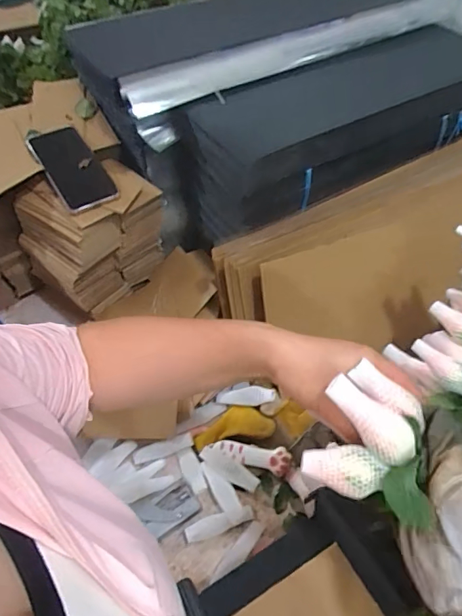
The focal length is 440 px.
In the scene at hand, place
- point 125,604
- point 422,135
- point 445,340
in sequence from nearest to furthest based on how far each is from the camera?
point 125,604 < point 445,340 < point 422,135

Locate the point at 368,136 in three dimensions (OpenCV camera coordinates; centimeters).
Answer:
(19.2, -23.9, 61.7)

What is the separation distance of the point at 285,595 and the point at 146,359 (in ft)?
0.839

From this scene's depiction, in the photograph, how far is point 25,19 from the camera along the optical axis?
1514 mm

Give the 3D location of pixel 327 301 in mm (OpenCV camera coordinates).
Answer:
(141, -10, 644)

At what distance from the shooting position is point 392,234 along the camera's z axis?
0.664 m

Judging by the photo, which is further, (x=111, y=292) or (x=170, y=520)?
(x=111, y=292)

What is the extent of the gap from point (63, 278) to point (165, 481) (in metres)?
0.333

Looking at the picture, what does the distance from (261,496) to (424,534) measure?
1.072ft

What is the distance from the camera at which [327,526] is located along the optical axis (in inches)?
17.34

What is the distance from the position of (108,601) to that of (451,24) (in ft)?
3.290

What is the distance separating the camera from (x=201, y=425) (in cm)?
64.9

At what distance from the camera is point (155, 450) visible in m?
0.623

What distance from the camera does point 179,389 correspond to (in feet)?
1.320

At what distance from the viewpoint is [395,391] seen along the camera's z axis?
0.342 metres

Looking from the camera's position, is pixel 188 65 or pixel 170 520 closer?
pixel 170 520

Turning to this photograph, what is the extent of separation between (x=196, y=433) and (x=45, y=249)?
0.360m

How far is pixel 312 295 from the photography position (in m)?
0.631

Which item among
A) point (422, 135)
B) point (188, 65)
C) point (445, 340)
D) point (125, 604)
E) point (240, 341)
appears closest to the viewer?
point (125, 604)

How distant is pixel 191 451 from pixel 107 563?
34.6cm

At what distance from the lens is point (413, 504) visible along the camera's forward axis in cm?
30.1

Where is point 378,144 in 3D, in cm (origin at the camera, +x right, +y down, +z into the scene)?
(21.6, -23.9, 64.3)
